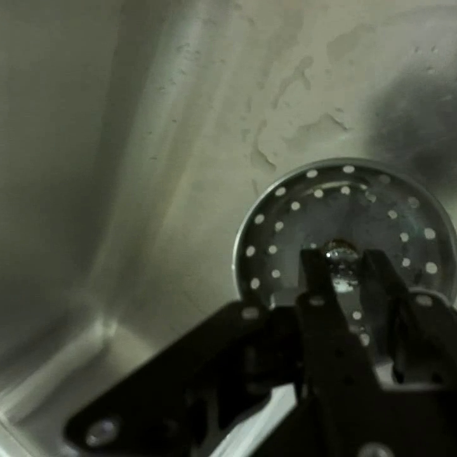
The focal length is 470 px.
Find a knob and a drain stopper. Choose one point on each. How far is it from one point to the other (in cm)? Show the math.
Knob: at (343, 262), depth ≈ 16.8 cm
Drain stopper: at (338, 219), depth ≈ 17.5 cm
Gap across the image ≈ 1.6 cm
Depth gap = 17.5 − 16.8 = 0.7 cm
Straight-line distance = √(gap across the image² + depth gap²) = √(1.6² + 0.7²) = 1.7 cm
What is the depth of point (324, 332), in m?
0.105
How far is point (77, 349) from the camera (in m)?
0.383
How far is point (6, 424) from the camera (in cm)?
35.3
